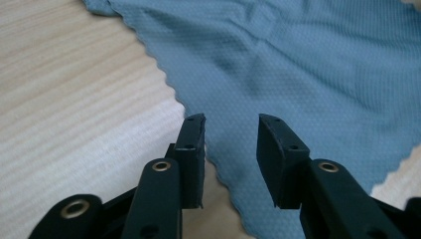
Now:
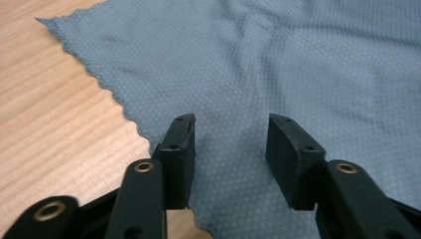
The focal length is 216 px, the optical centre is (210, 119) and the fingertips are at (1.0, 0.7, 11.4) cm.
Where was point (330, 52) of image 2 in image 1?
[320, 45]
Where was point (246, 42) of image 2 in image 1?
[251, 28]
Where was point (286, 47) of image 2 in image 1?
[285, 38]
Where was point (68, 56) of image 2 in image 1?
[104, 36]
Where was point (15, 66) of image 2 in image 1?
[53, 40]
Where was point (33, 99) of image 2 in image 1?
[73, 72]
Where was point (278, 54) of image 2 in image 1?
[278, 43]
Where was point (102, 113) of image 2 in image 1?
[139, 90]
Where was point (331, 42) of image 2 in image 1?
[322, 37]
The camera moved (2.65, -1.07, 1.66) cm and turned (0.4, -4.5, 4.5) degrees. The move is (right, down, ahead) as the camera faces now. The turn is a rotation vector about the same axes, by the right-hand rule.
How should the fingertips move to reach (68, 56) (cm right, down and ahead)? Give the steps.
Same point in image 1: (104, 36)
Lens distortion: small
Without the rotation = (104, 36) rotated by (-0.4, 4.5, -4.5) degrees = (119, 48)
Parallax in x = 119 - 68 = 51 px
Pixels from centre = 119 - 210 = -91 px
Depth = (focal length * move right - pixels from centre * move ahead) / parallax = (216 * 2.65 - (-91) * 1.66) / 51 = (572.4 - (-151.06)) / 51 = 723.46 / 51 = 14.2 cm
Right of the camera ≈ -9.5 cm
Down from the camera ≈ -4.2 cm
From the fingertips = (right, down, depth) - fingertips = (-9.5, -4.2, 14.2) - (1.0, 0.7, 11.4) = (-10.5, -4.9, 2.8) cm
Is that point where the fingertips would close? no
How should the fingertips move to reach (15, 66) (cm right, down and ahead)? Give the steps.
Same point in image 1: (53, 40)
Lens distortion: small
Without the rotation = (53, 40) rotated by (-0.4, 4.5, -4.5) degrees = (73, 57)
Parallax in x = 73 - 15 = 58 px
Pixels from centre = 73 - 210 = -137 px
Depth = (focal length * move right - pixels from centre * move ahead) / parallax = (216 * 2.65 - (-137) * 1.66) / 58 = (572.4 - (-227.42)) / 58 = 799.82 / 58 = 13.8 cm
Right of the camera = (x - centre x) * depth / focal length = (15 - 210) * 13.8 / 216 = -12.5 cm
Down from the camera = (y - centre y) * depth / focal length = (66 - 119) * 13.8 / 216 = -3.4 cm
From the fingertips = (right, down, depth) - fingertips = (-12.5, -3.4, 13.8) - (1.0, 0.7, 11.4) = (-13.5, -4.1, 2.4) cm
Is that point where the fingertips would close? no
